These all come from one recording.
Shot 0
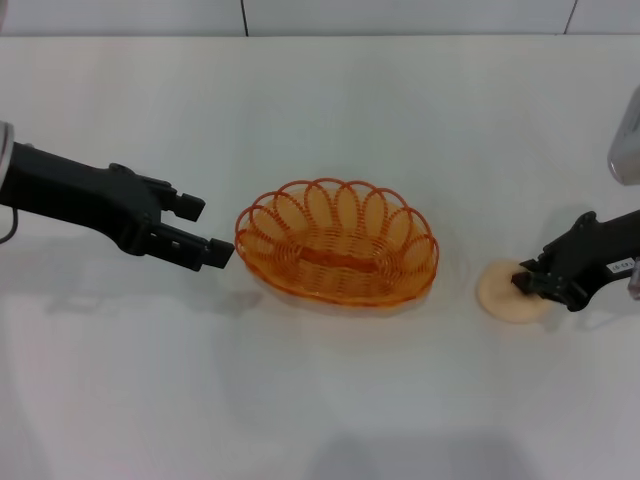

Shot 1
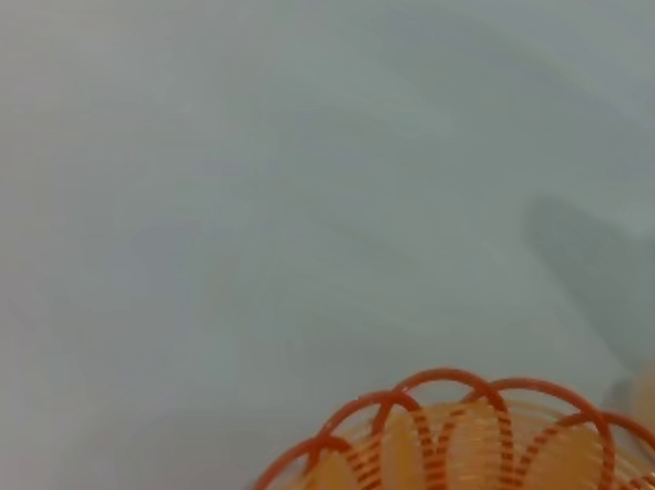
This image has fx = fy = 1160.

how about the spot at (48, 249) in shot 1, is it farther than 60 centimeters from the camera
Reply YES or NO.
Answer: NO
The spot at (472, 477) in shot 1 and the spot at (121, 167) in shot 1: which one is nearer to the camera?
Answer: spot at (472, 477) in shot 1
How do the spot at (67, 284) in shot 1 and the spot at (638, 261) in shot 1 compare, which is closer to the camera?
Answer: spot at (67, 284) in shot 1
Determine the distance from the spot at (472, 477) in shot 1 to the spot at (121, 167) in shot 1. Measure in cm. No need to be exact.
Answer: 20
